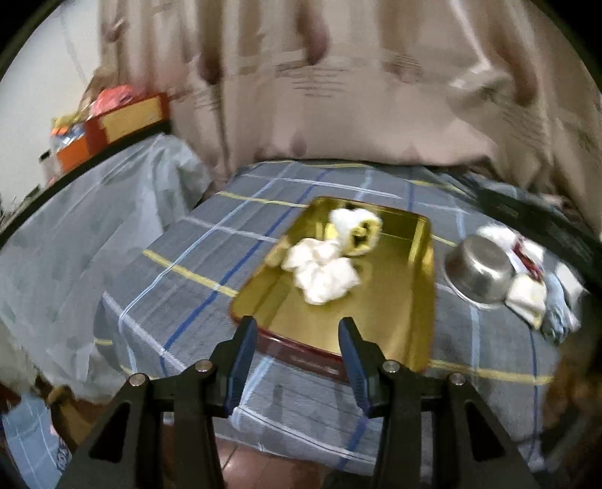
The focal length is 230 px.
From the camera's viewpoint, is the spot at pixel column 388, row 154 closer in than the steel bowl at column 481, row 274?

No

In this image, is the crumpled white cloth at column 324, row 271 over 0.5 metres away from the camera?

No

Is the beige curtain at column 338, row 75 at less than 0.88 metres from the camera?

Yes

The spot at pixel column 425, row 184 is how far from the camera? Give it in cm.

45.6 centimetres

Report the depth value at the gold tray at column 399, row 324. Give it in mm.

225 millimetres

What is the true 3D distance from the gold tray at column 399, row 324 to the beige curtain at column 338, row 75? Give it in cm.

47.8 centimetres

